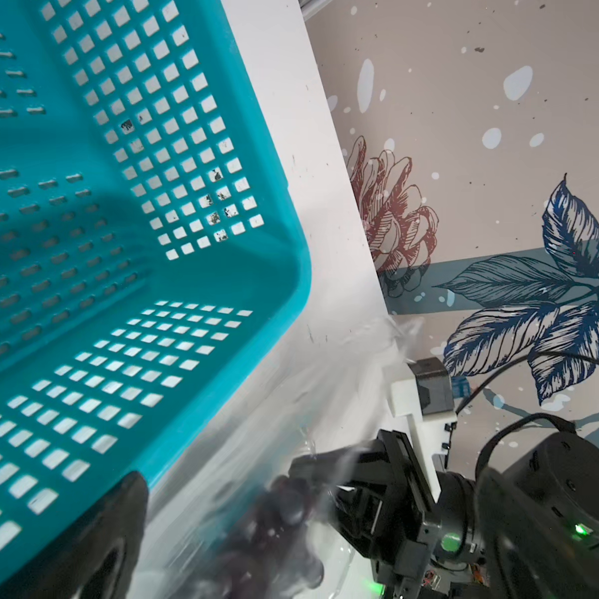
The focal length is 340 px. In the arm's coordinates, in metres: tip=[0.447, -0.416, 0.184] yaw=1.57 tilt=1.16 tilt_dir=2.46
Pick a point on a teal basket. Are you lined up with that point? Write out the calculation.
Teal basket: pixel (73, 277)
Spot straight below the gripper: (68, 449)
Error right in the image: about -0.016 m
Error up in the image: about 0.087 m
Image right, in the arm's axes = (cos(yaw), sin(yaw)) = (cos(1.57), sin(1.57)) = (0.001, 1.000)
Image up, in the arm's axes = (-sin(yaw), cos(yaw)) = (-1.000, 0.001)
Move = error right * image right + error up * image up = -0.016 * (0.001, 1.000) + 0.087 * (-1.000, 0.001) = (-0.087, -0.016) m
Target = tip + move = (0.447, -0.416) + (-0.087, -0.016) = (0.360, -0.432) m
Distance to move = sqrt((-0.087)^2 + (-0.016)^2) = 0.088 m
Lined up (within 0.02 m)? 0.088 >= 0.02, so no
